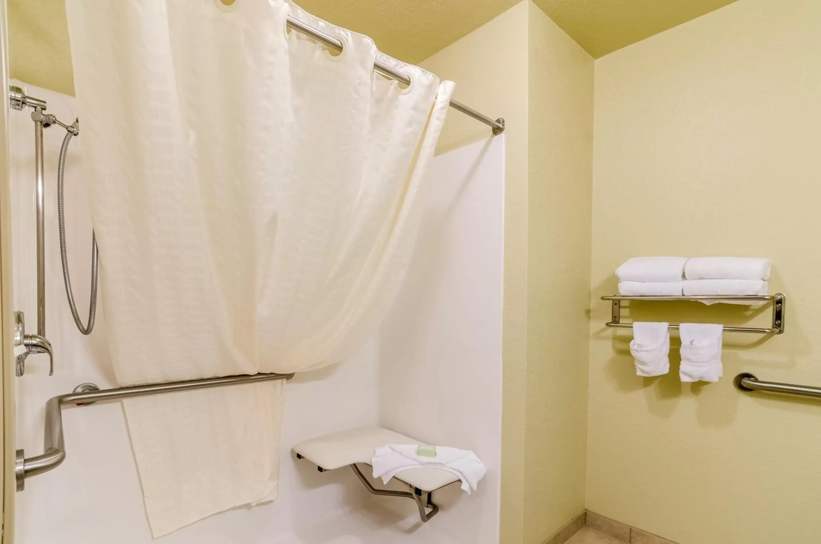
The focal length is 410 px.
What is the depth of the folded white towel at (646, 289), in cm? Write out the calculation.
Opposite edges: (618, 288), (682, 288)
Actual size ≈ 22.1 cm
Size in pixels = 682 - 618 = 64 px
Distance = focal length * actual size / size in pixels = 410 * 22.1 / 64 = 141.6 cm
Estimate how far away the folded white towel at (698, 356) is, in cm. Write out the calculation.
Opposite edges: (700, 323), (700, 381)
Actual size ≈ 18.2 cm
Size in pixels = 381 - 323 = 58 px
Distance = focal length * actual size / size in pixels = 410 * 18.2 / 58 = 128.7 cm
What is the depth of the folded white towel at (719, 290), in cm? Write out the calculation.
Opposite edges: (682, 292), (767, 292)
Actual size ≈ 26.4 cm
Size in pixels = 767 - 682 = 85 px
Distance = focal length * actual size / size in pixels = 410 * 26.4 / 85 = 127.3 cm
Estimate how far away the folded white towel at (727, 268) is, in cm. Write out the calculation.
Opposite edges: (684, 268), (771, 269)
Actual size ≈ 27.1 cm
Size in pixels = sqrt((771 - 684)^2 + (269 - 268)^2) = 87 px
Distance = focal length * actual size / size in pixels = 410 * 27.1 / 87 = 127.7 cm
